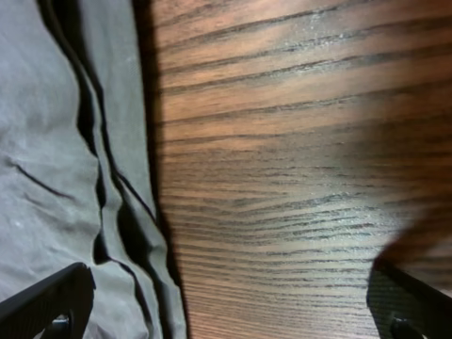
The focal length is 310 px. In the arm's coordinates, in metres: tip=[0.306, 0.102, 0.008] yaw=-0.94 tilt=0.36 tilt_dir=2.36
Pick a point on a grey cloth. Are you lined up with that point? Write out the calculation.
Grey cloth: at (41, 192)
Where the gripper would land: (249, 240)
Offset right in the picture ≈ -0.095 m
Offset up in the picture ≈ 0.002 m
Picture right, in the arm's axes = (cos(yaw), sin(yaw)) = (cos(-0.94), sin(-0.94)) = (0.590, -0.808)
Picture up, in the arm's axes = (-sin(yaw), cos(yaw)) = (0.808, 0.590)
Move = offset right × picture right + offset up × picture up = -0.095 × (0.590, -0.808) + 0.002 × (0.808, 0.590) = (-0.054, 0.078) m
New position = tip + move = (0.306, 0.102) + (-0.054, 0.078) = (0.252, 0.180) m
Distance to move = √((-0.054)² + 0.078²) = 0.095 m
Lined up (within 0.02 m)? 0.095 ≥ 0.02, so no
